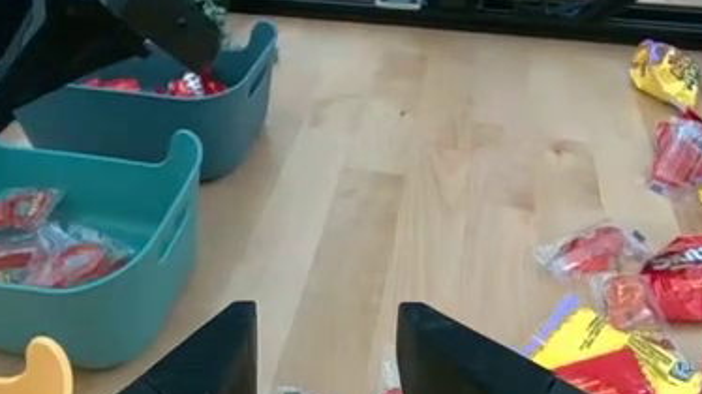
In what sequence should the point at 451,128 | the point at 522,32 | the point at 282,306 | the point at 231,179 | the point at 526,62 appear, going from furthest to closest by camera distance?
the point at 522,32 → the point at 526,62 → the point at 451,128 → the point at 231,179 → the point at 282,306

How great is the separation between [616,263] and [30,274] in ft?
1.201

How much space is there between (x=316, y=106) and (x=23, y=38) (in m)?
0.320

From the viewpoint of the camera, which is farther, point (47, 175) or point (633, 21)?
point (633, 21)

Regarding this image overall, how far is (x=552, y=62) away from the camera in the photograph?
62.9 cm

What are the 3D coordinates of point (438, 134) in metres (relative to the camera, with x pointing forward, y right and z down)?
(0.520, 0.071, -0.052)

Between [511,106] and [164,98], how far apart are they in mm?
313

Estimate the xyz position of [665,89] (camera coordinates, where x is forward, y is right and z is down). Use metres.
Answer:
(0.566, 0.272, -0.093)

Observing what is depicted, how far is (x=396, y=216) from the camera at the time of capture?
434 millimetres

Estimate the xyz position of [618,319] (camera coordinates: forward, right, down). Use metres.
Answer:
(0.364, 0.152, 0.071)

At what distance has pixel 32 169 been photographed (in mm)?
393

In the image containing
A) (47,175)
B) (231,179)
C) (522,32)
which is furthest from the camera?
(522,32)

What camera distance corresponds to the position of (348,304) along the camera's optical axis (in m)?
0.365

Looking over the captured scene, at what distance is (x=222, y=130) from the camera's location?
0.420 metres

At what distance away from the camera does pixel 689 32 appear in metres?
0.661

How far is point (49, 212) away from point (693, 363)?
39.6 cm

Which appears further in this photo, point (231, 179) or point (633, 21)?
point (633, 21)

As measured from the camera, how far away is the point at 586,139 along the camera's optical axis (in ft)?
1.710

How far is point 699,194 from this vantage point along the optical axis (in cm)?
46.3

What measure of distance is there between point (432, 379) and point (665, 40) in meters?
0.676

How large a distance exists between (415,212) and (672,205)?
183 millimetres

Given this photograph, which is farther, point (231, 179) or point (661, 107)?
point (661, 107)

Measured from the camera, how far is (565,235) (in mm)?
425
